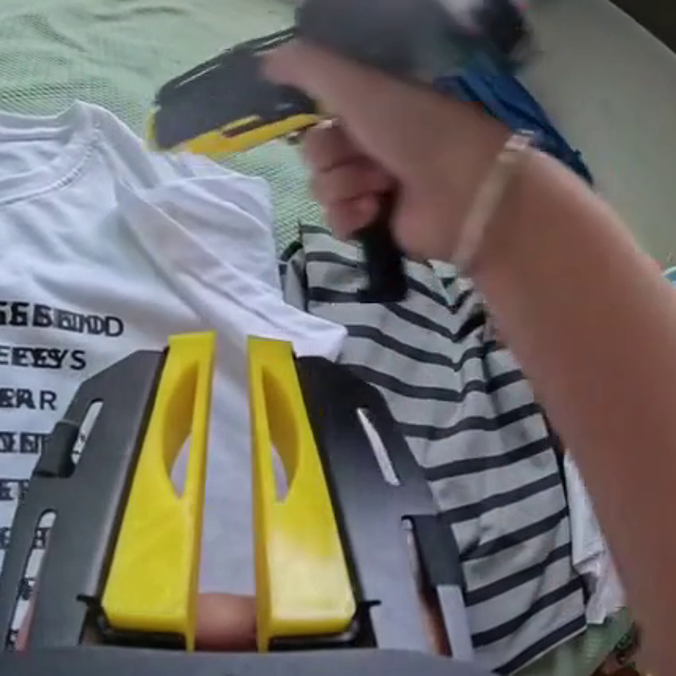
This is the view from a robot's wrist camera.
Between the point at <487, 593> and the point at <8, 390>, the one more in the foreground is the point at <8, 390>.
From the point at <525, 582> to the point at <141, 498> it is 16 inches.
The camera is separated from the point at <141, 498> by 3 inches.
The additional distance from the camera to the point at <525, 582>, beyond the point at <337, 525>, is 11 inches.
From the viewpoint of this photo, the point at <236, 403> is 12 inches away.
